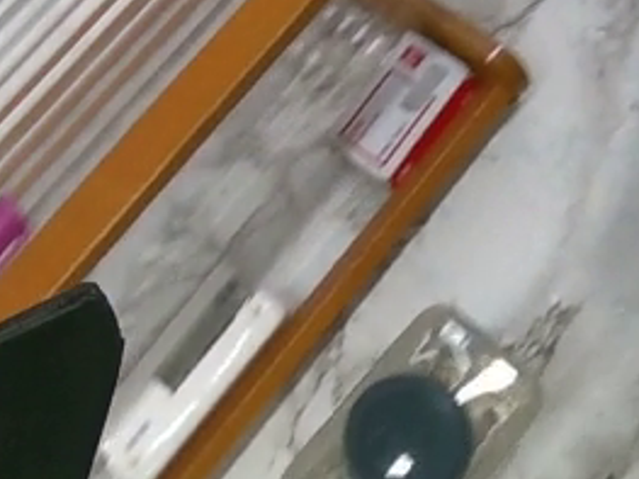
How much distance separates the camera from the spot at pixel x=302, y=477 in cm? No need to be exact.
~28cm
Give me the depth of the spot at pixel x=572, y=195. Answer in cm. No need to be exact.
~45cm
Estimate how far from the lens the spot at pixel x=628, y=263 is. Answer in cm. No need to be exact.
~43cm
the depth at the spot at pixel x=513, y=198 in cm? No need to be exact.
~45cm
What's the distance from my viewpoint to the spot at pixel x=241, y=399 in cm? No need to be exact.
~42cm
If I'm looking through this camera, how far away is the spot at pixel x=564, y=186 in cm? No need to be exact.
~45cm
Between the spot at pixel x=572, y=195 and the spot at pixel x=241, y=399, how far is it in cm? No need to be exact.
~18cm
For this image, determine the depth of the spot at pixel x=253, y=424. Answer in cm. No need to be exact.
~44cm
